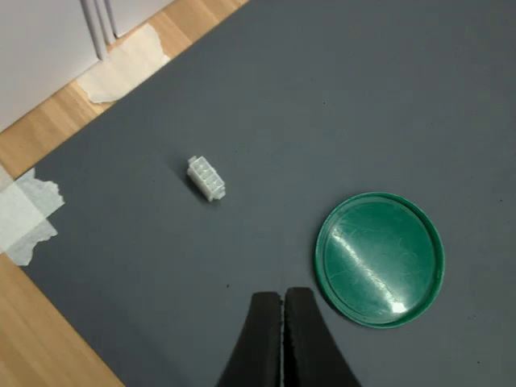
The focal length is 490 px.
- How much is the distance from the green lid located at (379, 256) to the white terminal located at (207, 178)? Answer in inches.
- 4.8in
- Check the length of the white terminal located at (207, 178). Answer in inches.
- 1.3in
